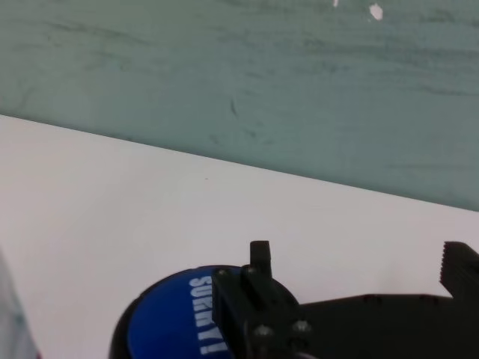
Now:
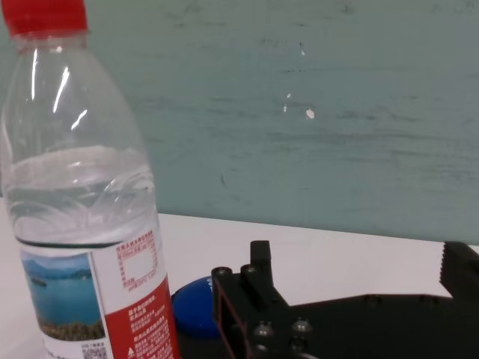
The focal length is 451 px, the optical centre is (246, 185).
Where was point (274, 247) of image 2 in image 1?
[298, 214]
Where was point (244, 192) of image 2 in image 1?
[262, 127]
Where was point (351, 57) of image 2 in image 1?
out of view
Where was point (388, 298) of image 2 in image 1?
on the gripper
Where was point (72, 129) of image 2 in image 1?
out of view
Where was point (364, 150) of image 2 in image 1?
[456, 78]
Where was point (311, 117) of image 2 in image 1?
[378, 17]
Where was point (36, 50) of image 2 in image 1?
out of view
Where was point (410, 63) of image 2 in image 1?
out of view
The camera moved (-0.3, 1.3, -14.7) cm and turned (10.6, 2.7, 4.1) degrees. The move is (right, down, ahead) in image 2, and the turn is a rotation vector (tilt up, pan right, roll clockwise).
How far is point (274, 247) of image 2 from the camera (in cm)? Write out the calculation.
Same point in image 1: (298, 214)
Lens distortion: small
With the camera's turn undone = (298, 214) rotated by (-10.6, -2.7, -4.1) degrees = (283, 296)
Parallax in y = 296 - 247 = 49 px
Pixels from centre = 296 - 185 = 111 px
Depth = (focal length * move down - pixels from centre * move ahead) / parallax = (451 * 1.3 - 111 * (-14.7)) / 49 = (586.3 - (-1631.7)) / 49 = 2218 / 49 = 45.3 cm
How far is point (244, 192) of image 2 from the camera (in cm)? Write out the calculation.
Same point in image 1: (262, 127)
Lens distortion: small
With the camera's turn undone = (262, 127) rotated by (-10.6, -2.7, -4.1) degrees = (239, 211)
Parallax in y = 211 - 192 = 19 px
Pixels from centre = 211 - 185 = 26 px
Depth = (focal length * move down - pixels from centre * move ahead) / parallax = (451 * 1.3 - 26 * (-14.7)) / 19 = (586.3 - (-382.2)) / 19 = 968.5 / 19 = 51.0 cm
